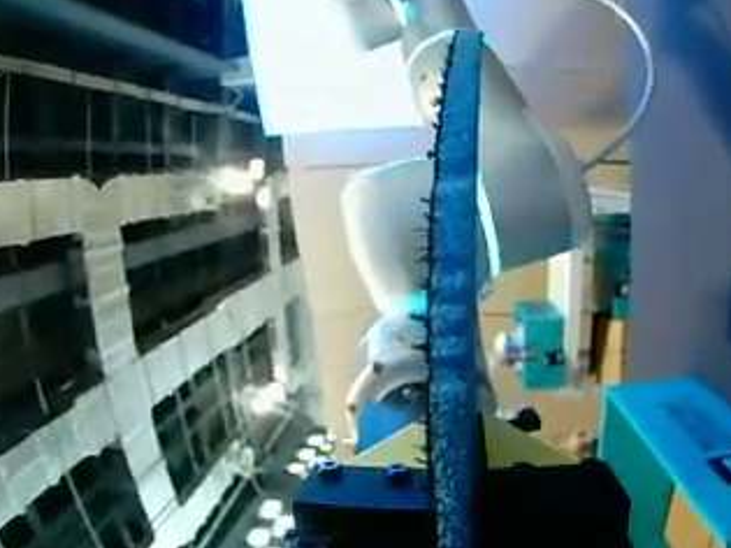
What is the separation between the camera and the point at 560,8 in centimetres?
176.0

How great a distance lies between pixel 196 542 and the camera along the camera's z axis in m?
4.819

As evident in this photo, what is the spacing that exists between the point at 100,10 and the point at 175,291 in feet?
9.694

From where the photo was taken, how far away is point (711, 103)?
49.0cm

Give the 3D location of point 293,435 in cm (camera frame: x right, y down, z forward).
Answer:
(-105.2, 222.2, 652.6)

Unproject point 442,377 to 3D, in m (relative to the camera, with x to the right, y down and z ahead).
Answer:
(0.012, 0.017, 0.077)

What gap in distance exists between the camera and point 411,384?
0.982 ft

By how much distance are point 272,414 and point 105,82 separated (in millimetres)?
4673

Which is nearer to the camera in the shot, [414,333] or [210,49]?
[414,333]

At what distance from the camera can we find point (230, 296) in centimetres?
582.0

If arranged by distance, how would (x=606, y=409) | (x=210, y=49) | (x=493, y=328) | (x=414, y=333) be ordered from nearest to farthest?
(x=414, y=333)
(x=606, y=409)
(x=493, y=328)
(x=210, y=49)

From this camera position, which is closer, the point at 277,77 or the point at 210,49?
the point at 277,77

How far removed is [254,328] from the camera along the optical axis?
619.9 centimetres

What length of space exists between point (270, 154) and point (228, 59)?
55.81 inches

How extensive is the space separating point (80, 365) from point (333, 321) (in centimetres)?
279.2

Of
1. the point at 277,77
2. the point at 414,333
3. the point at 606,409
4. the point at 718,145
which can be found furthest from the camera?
the point at 277,77

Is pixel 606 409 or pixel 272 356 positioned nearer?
pixel 606 409

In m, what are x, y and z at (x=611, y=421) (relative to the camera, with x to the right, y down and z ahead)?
(0.336, 0.217, 0.609)

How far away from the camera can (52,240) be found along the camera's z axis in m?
3.593

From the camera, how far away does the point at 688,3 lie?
1.642 feet

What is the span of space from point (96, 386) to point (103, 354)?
1.014ft

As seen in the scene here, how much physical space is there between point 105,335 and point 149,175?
164.0 centimetres

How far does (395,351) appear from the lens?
33.2 cm
